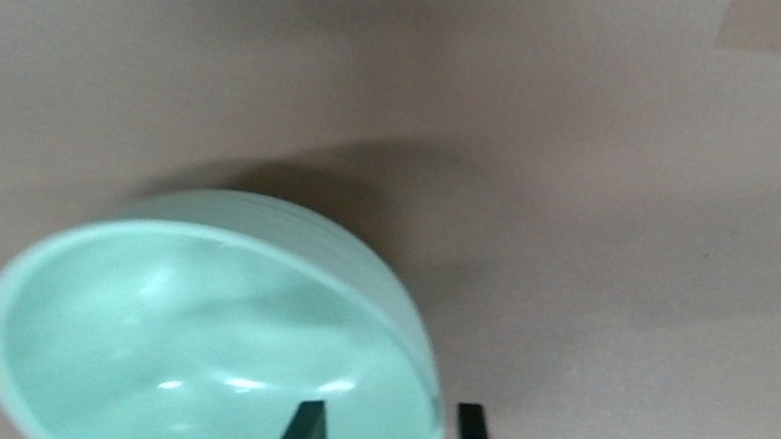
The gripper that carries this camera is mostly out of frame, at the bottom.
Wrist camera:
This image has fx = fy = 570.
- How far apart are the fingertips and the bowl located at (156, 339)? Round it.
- approximately 0.10 m
